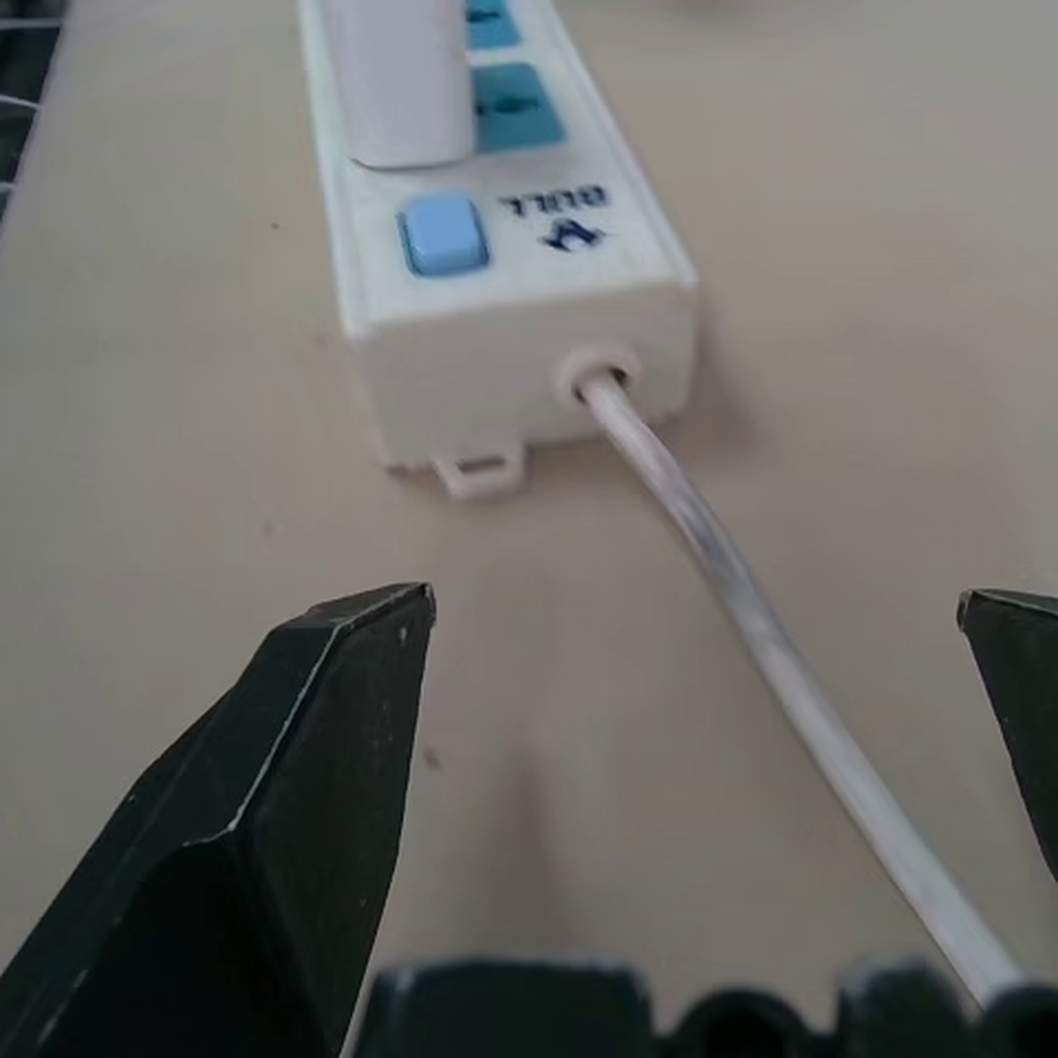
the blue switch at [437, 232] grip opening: 1.3 cm
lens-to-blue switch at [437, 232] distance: 14.2 cm
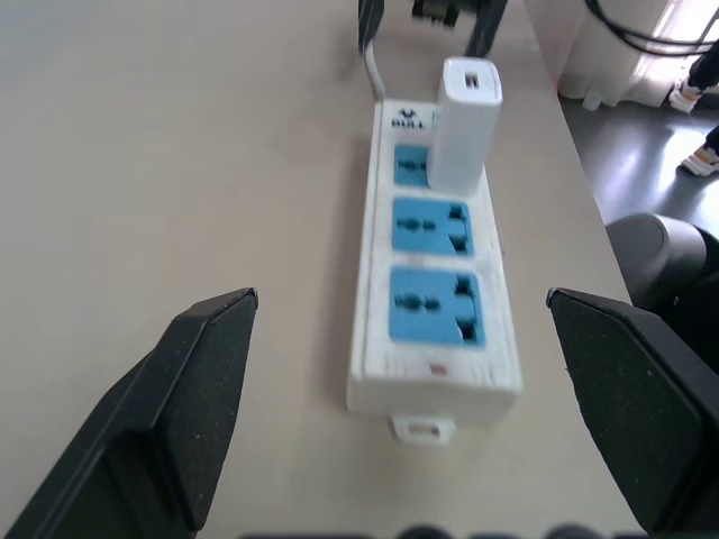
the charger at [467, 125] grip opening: 2.2 cm
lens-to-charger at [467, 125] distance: 16.7 cm
